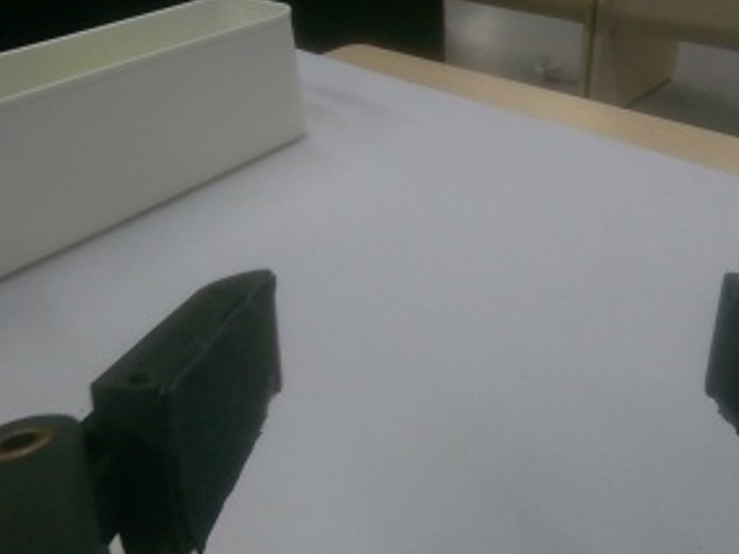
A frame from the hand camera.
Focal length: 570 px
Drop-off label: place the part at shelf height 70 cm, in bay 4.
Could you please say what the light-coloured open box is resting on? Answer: The box is resting on the white surface of the table.
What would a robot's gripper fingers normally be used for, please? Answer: Grasping and holding objects.
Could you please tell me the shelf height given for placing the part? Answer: The shelf height given is 70 cm.
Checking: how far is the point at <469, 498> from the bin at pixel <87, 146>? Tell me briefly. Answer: Around 29.5cm, point to point.
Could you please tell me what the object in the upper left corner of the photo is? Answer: It is a pale, rectangular container with an open top.
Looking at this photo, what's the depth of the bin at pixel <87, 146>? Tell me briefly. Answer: 35.3cm from the camera.
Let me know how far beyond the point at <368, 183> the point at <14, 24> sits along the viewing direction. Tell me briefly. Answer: Around 55.7cm deeper.
